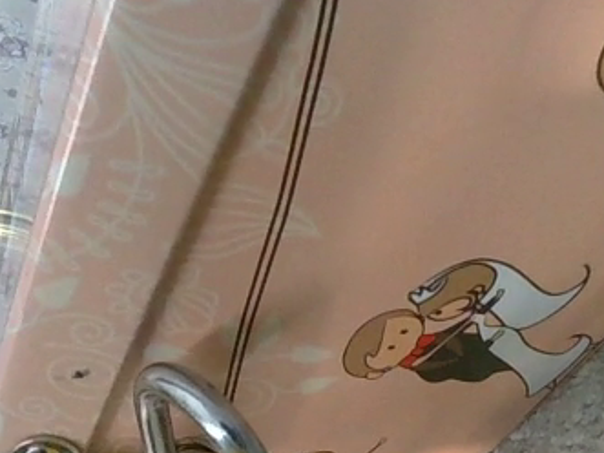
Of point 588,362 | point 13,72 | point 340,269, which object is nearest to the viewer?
point 340,269

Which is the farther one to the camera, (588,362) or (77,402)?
(588,362)

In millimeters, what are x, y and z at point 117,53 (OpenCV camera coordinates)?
(-16, -15, 64)

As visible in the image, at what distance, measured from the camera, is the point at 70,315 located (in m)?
0.081

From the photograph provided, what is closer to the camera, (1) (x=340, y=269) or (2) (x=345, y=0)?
(2) (x=345, y=0)

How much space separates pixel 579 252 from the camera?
9.5 centimetres

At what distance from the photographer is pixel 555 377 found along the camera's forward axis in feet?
0.371

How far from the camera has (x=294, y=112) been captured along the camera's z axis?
0.072 metres

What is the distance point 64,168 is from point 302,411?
2.08 inches

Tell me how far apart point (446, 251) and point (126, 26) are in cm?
4.7

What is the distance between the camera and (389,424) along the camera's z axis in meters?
0.112

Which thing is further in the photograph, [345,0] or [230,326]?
[230,326]

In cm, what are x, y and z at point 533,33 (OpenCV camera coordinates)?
(2.3, -1.9, 7.3)

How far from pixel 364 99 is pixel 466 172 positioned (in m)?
0.016

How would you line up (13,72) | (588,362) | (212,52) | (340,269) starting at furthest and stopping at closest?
(13,72)
(588,362)
(340,269)
(212,52)

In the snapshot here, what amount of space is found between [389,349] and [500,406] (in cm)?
2.8

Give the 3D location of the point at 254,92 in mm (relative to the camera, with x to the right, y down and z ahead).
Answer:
(-5, -13, 70)

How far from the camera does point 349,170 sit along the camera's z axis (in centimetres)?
7.8

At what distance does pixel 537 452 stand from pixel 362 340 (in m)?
0.043

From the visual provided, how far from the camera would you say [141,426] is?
0.301ft

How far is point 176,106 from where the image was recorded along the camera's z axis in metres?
0.069

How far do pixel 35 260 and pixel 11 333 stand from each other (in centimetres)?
1.2

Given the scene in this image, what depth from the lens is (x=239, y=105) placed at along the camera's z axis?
0.070 meters
